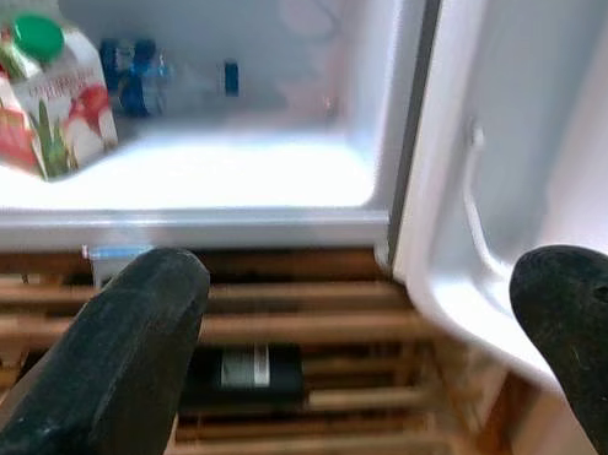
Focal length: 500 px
Operator: What's the z-distance of the dark bottle at pixel x=243, y=372 from the camera (cm)?
Robot: 46.2 centimetres.
Operator: What's the z-distance of the point at x=324, y=292 from the camera (cm)?
Robot: 33.2 centimetres.
Operator: What's the z-distance of the point at x=458, y=102 from the camera (cm)?
Robot: 17.1 centimetres.
